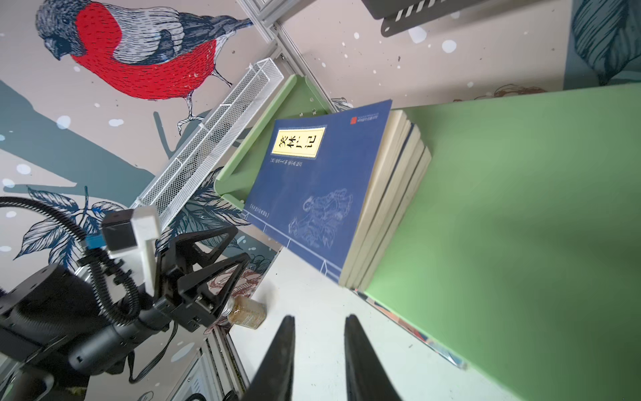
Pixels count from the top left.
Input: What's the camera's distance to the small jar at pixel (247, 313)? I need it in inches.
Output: 22.2
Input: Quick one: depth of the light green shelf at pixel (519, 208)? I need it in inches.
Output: 5.8
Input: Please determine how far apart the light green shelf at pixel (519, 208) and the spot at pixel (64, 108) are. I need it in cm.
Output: 70.1
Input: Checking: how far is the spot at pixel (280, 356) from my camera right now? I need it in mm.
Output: 71
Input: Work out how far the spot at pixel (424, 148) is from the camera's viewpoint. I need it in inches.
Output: 7.7
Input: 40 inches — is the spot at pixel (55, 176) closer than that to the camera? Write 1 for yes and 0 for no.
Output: 1
